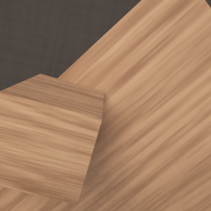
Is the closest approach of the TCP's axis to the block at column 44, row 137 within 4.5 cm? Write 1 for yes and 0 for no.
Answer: 1
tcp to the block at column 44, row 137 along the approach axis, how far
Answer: 4.4 cm.
